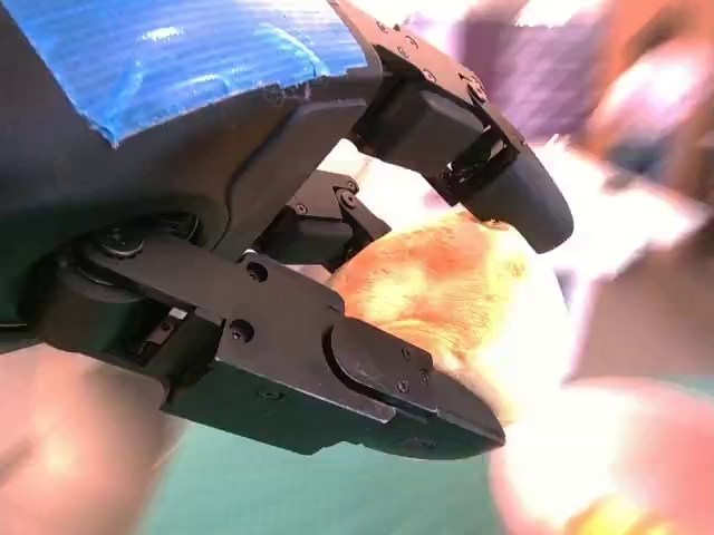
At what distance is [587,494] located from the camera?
28.8cm

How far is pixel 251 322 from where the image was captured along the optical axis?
70mm

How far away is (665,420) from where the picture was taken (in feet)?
1.065

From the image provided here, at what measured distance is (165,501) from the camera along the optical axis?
13.10 inches

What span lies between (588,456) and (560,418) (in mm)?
34

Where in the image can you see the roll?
[435, 283]

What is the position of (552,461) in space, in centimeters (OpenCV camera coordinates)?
(13.3, 12.9, 29.3)

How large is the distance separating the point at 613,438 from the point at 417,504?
0.506 ft

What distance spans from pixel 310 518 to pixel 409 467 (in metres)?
0.092

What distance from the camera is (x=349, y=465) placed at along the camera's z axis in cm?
36.7

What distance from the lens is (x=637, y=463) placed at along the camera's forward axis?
317 mm

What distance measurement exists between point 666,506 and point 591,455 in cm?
5.6

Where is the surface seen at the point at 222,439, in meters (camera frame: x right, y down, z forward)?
(-0.119, 0.152, 0.391)

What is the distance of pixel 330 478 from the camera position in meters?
0.353

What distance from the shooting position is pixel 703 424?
318 millimetres
